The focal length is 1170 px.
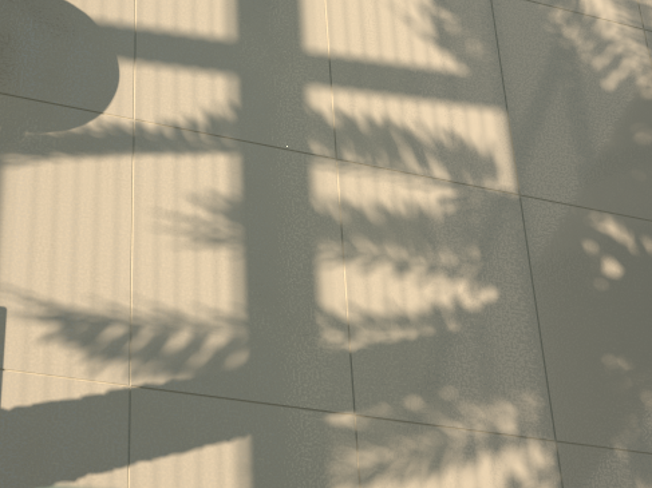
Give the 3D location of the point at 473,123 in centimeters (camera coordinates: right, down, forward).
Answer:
(61, -49, 520)

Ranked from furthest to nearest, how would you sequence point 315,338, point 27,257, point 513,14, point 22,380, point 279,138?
1. point 513,14
2. point 279,138
3. point 315,338
4. point 27,257
5. point 22,380

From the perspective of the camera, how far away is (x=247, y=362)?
13.4 ft

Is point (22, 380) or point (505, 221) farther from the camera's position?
point (505, 221)

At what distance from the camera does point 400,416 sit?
4.22m

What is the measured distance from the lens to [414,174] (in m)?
4.92

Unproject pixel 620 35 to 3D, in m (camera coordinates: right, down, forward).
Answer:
(1.36, -0.94, 5.91)

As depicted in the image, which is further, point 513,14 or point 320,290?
point 513,14

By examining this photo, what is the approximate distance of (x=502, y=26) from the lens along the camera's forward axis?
5.62 meters

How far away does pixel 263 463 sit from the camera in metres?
3.90

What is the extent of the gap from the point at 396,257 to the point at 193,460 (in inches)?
50.0

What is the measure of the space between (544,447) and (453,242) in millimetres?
909

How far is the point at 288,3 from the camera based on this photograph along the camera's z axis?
518cm

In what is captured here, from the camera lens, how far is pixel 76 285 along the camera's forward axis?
4.01 metres

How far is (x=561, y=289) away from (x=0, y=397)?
2339 mm

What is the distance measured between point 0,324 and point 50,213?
50cm

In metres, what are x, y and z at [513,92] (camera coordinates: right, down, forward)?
(0.80, -0.63, 5.40)

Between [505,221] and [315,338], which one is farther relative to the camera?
[505,221]

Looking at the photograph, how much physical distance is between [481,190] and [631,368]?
0.94 metres

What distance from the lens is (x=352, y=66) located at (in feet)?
16.8

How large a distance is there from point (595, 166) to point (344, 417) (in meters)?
1.87

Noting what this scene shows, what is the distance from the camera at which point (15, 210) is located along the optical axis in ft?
13.4

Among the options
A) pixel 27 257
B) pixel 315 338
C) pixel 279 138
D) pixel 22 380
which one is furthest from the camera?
pixel 279 138
